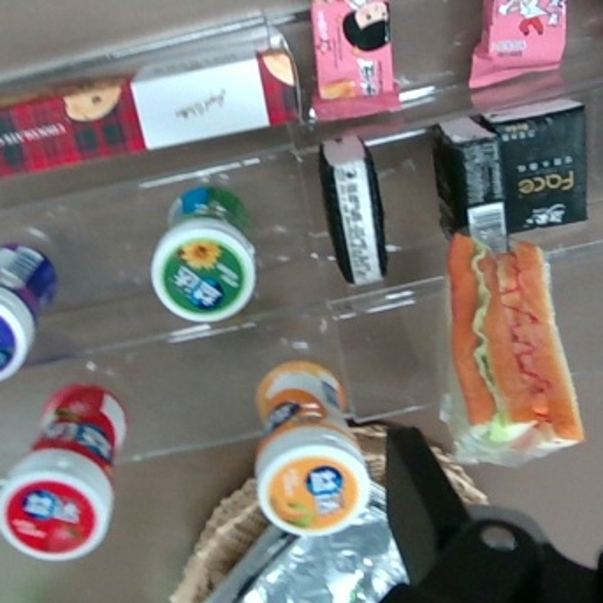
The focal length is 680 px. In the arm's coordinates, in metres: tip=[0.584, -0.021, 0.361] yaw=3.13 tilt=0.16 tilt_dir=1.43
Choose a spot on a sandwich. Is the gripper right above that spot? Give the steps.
Sandwich: pixel (508, 361)
Spot straight below the gripper: (236, 139)
Offset right in the image: about 0.130 m
Offset up in the image: about -0.066 m
Image right, in the arm's axes = (cos(yaw), sin(yaw)) = (cos(3.13), sin(3.13)) = (-1.000, 0.012)
Image up, in the arm's axes = (-sin(yaw), cos(yaw)) = (-0.012, -1.000)
Move = offset right * image right + offset up * image up = 0.130 * (-1.000, 0.012) + (-0.066) * (-0.012, -1.000) = (-0.129, 0.068) m
New position = tip + move = (0.584, -0.021) + (-0.129, 0.068) = (0.455, 0.047) m
Distance to move = sqrt((-0.129)^2 + 0.068^2) = 0.146 m
Lined up (within 0.02 m)? 0.146 >= 0.02, so no
